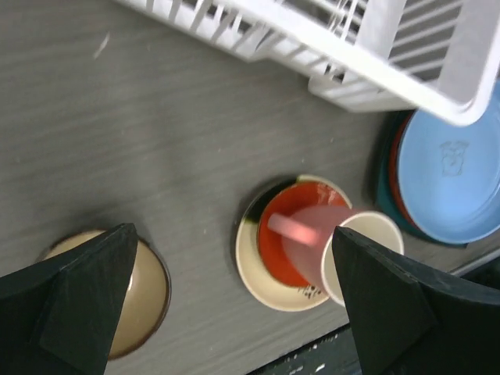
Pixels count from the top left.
(1) If the photo were mistakenly rotated 180 degrees and then flipped top-to-bottom, which side of centre would the dish rack at column 394, row 70 be on, right or left? Format: JSON
Solution: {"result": "left"}
(2) One statement says the dish rack at column 394, row 70 is right of the image centre; another says it is left. Which should be accepted, the first or the second? Format: JSON
Solution: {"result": "the first"}
